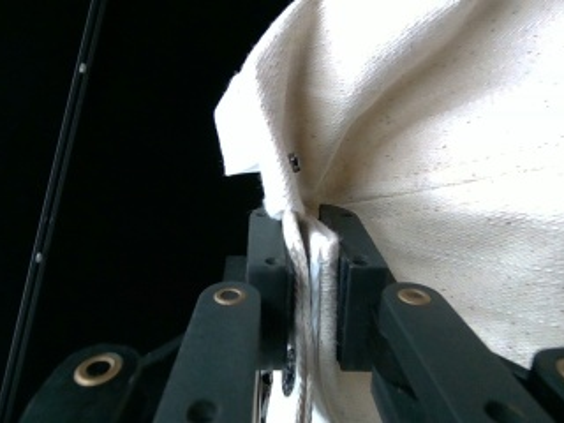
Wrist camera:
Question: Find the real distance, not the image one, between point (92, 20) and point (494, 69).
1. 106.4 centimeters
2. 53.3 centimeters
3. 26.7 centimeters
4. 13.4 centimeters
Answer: 1. 106.4 centimeters

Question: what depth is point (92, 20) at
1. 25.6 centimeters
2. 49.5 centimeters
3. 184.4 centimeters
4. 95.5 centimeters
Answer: 4. 95.5 centimeters

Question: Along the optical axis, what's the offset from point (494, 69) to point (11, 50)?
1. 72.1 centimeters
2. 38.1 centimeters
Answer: 1. 72.1 centimeters

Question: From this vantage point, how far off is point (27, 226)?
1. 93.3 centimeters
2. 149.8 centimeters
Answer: 1. 93.3 centimeters

